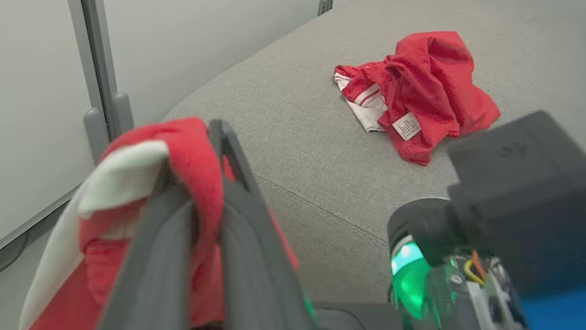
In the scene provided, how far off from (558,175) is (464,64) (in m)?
0.466

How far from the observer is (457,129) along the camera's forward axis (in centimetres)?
48.3

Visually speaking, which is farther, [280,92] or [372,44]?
[372,44]

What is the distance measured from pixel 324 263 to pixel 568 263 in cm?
36.6

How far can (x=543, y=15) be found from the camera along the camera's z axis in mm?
987

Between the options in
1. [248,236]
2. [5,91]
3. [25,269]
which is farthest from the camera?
[25,269]

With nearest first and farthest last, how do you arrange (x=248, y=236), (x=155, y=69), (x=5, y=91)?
(x=248, y=236) → (x=5, y=91) → (x=155, y=69)

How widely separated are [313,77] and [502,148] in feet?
1.756

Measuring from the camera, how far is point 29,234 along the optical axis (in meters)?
0.761

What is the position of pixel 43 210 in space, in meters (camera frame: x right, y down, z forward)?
(-0.500, 0.099, 0.718)

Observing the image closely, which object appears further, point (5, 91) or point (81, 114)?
point (81, 114)

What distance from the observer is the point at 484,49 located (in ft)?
2.413

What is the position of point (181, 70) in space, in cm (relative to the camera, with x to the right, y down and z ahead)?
(-27.9, -23.9, 93.5)

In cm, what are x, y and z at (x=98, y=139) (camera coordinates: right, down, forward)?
(-41.4, -4.9, 76.9)

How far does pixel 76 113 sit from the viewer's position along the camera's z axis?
696 millimetres

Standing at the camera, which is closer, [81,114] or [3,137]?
[3,137]

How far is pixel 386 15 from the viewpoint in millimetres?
860

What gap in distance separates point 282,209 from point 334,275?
0.087 metres

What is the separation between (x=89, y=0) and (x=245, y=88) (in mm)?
347

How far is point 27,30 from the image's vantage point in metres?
0.538

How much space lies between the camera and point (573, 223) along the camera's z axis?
3.64 inches

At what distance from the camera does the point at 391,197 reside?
0.448 metres
